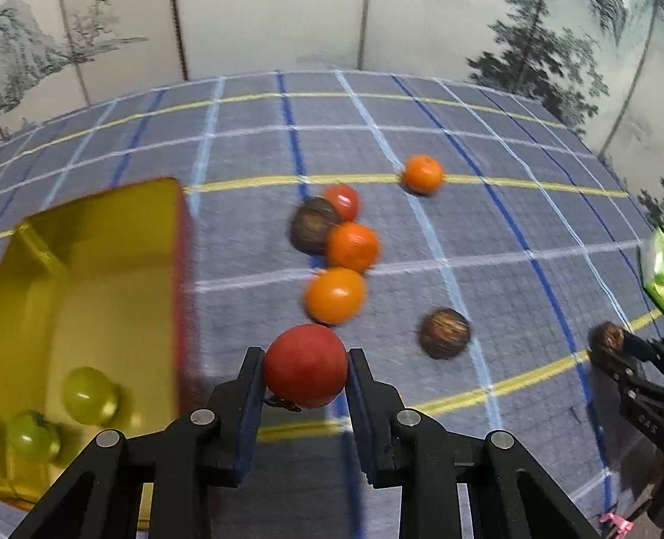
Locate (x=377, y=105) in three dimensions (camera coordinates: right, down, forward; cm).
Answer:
(7.1, -23.9, 41.8)

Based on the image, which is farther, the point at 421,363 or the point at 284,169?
the point at 284,169

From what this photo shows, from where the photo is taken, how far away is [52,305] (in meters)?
0.187

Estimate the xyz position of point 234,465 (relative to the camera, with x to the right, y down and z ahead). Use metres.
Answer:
(-0.021, 0.045, 0.060)

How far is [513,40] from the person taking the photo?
0.629 metres

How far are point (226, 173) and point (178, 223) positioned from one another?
0.423 ft

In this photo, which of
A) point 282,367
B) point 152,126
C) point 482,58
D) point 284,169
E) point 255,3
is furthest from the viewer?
point 482,58

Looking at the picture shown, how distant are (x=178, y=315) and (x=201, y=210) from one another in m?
0.140

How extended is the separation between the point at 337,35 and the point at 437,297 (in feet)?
2.665

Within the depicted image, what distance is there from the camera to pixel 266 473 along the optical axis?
0.487 feet

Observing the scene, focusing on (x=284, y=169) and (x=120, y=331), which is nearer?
(x=120, y=331)

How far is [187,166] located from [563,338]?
0.401 meters

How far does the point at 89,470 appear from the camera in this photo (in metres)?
0.044

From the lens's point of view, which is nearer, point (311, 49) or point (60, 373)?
point (60, 373)

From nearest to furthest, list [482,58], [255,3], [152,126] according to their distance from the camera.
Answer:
1. [152,126]
2. [255,3]
3. [482,58]

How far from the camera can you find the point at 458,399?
0.606 feet

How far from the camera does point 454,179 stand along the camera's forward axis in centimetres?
32.3

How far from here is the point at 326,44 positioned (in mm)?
718

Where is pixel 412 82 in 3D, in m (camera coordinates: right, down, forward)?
(0.157, -0.347, 0.504)

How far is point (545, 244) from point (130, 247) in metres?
0.400

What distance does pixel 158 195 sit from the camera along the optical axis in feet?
0.734

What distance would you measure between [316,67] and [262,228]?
2.463 feet

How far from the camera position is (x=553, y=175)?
372 mm
